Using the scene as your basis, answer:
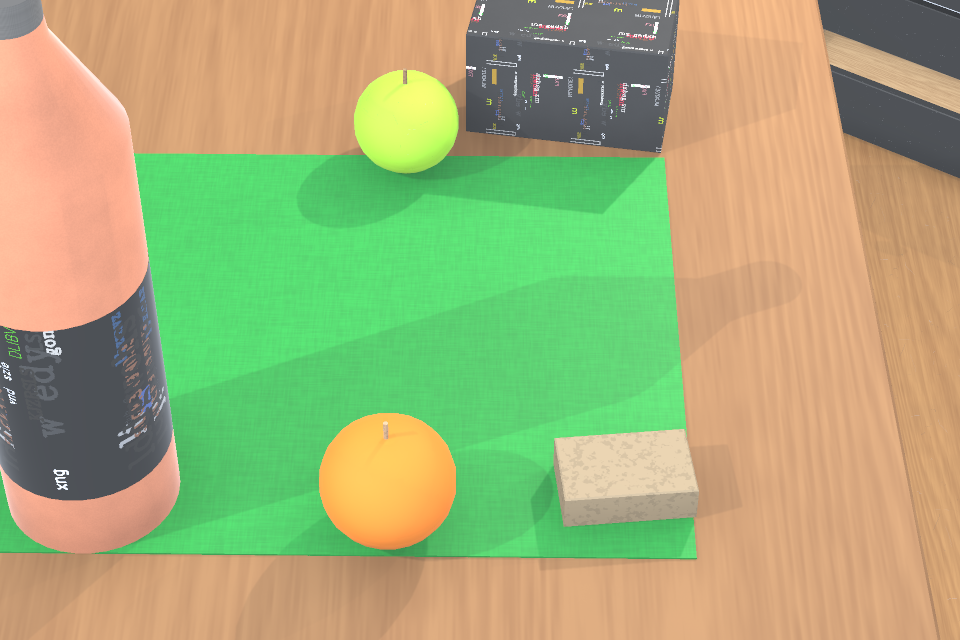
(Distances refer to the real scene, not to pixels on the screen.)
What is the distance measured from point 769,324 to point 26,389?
423 mm

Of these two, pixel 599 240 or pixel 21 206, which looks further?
pixel 599 240

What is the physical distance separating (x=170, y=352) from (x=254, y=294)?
63 mm

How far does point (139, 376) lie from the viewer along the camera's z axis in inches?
39.67

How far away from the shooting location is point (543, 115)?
1.288m

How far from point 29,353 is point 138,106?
15.22 inches

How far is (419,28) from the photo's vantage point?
138.5 cm

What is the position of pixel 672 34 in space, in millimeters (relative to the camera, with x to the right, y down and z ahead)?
(114, -168, 1258)

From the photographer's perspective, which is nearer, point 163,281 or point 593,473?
point 593,473

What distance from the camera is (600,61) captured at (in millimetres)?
1253

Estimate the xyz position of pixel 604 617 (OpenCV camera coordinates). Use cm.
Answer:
(6.1, 14.5, 103.9)

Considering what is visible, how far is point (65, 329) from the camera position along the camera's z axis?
0.959 m

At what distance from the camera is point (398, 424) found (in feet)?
3.429

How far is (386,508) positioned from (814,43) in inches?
20.10

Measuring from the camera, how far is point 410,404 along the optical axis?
1.140m

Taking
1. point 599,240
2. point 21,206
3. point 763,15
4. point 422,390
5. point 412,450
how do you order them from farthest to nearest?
point 763,15
point 599,240
point 422,390
point 412,450
point 21,206

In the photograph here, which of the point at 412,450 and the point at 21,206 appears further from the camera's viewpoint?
the point at 412,450

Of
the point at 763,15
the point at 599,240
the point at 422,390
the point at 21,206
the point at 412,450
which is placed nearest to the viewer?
the point at 21,206

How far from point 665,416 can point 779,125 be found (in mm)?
262

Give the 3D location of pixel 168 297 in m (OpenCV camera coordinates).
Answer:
(-0.175, -0.013, 1.200)

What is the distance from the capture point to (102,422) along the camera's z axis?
1.006m

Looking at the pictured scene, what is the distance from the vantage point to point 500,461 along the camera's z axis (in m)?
1.111

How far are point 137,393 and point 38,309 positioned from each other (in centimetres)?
8.2
